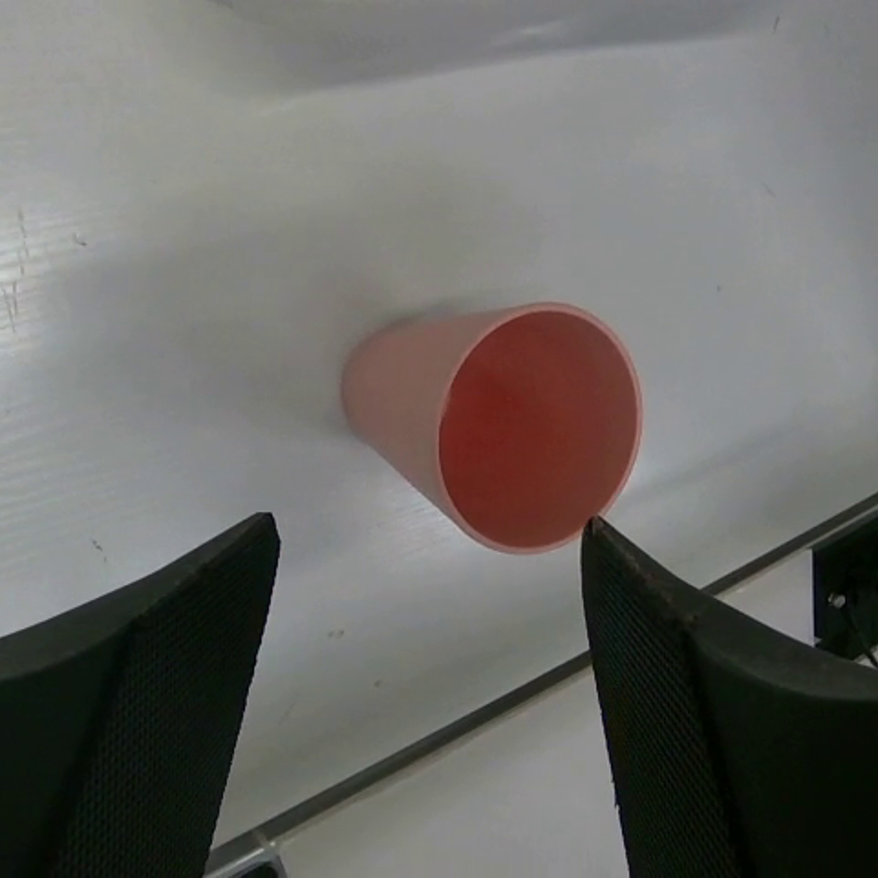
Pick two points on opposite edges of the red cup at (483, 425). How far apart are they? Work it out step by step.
Physical span ≈ 8.3 cm
Edge pixels: (423, 491), (588, 313)
Span in the image = √((588 - 423)² + (491 - 313)²) = 243 px
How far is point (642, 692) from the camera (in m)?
0.10
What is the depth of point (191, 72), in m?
0.29
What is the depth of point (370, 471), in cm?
35.6
